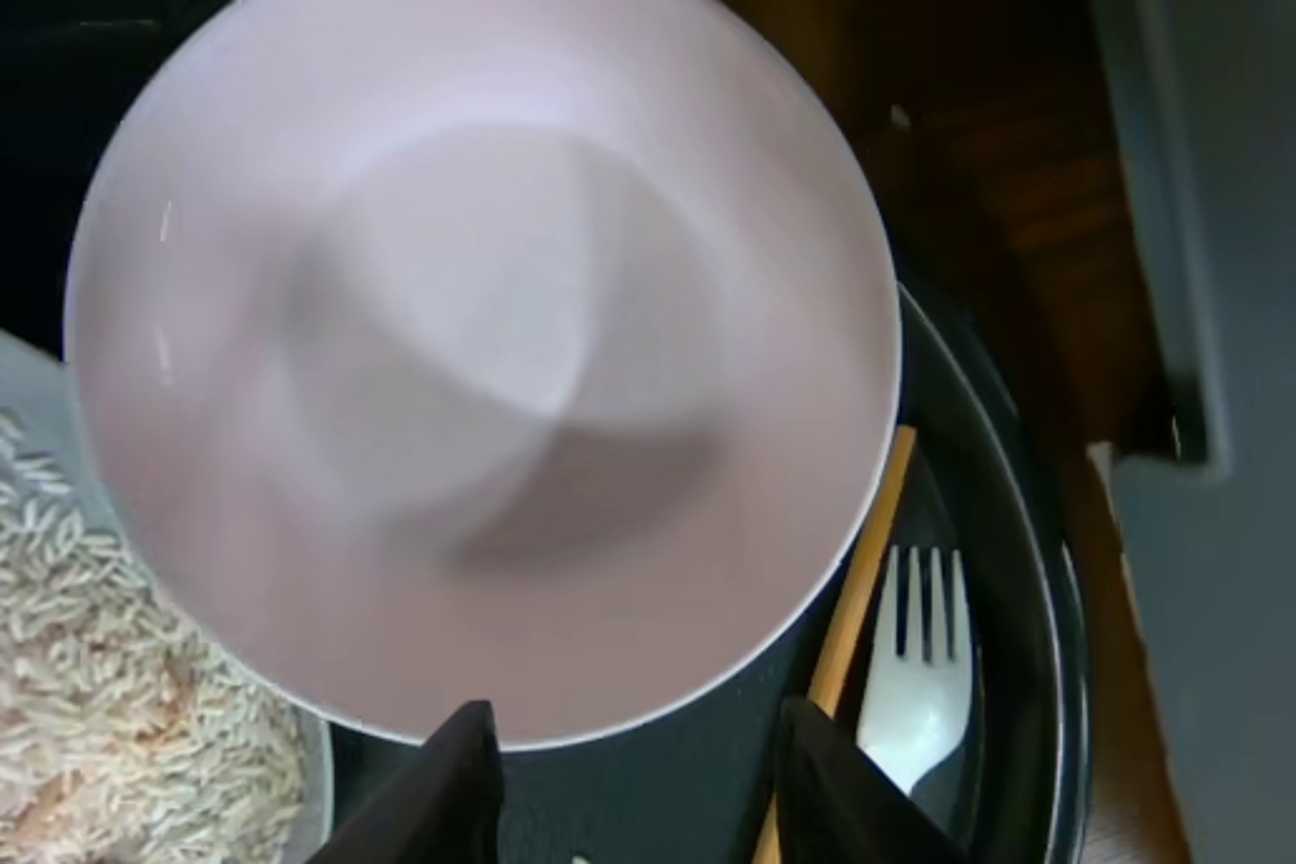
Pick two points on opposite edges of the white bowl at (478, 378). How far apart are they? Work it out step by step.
True size ≈ 11.9 cm
Edges: (76, 375), (897, 375)
Size in pixels = 897 - 76 = 821 px
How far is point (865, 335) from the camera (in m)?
0.130
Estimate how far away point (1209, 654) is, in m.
0.183
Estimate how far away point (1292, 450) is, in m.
0.141
